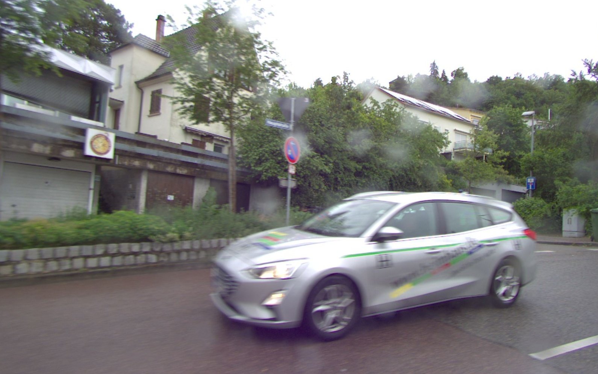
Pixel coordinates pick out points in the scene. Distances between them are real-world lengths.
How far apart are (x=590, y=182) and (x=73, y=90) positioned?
22017 mm

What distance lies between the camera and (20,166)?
561 inches

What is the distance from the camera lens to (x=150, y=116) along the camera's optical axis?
22.0m

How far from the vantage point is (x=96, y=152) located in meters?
15.0

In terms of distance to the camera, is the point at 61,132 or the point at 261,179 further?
the point at 261,179

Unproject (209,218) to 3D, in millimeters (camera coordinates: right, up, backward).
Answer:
(-1732, -596, -7243)

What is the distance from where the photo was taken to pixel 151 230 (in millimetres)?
6475

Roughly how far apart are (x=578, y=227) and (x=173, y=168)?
681 inches

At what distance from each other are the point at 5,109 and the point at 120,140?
4038 mm

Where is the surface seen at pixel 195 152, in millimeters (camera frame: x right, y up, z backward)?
(-5299, 1724, -19113)

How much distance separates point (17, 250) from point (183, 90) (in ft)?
13.5

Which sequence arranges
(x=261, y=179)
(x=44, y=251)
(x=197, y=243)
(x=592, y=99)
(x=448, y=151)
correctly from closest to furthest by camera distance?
(x=44, y=251) < (x=197, y=243) < (x=592, y=99) < (x=261, y=179) < (x=448, y=151)

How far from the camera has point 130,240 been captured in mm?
6188

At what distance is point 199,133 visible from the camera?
73.7ft

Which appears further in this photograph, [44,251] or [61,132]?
[61,132]

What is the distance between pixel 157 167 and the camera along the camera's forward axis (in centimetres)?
1730

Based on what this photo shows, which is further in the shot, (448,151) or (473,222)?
(448,151)

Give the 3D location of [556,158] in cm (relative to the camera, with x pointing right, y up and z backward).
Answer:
(1293, 137, -1822)

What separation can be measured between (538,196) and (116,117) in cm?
2415

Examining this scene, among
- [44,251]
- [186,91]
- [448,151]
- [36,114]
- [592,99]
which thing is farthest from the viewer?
[448,151]

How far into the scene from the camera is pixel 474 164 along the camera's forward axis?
33.5 metres

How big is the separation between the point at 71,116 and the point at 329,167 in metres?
13.7

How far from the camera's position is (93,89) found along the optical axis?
17086 millimetres
